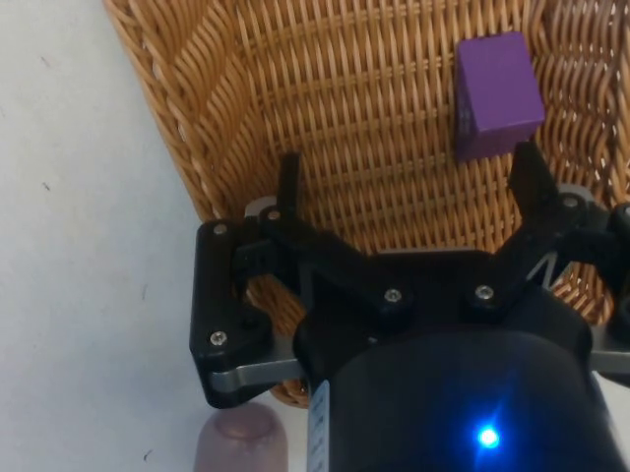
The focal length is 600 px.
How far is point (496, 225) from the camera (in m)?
0.33
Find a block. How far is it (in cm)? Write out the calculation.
Location: (497, 93)
Edge pixels: (482, 37), (503, 153)
Span in the image = √((503 − 482)² + (153 − 37)²) = 118 px
True span ≈ 5.7 cm
Distance from the camera = focal length × true span / span in the image = 600 × 5.7 / 118 = 29.0 cm
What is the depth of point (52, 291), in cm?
35.8
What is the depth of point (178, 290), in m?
0.36
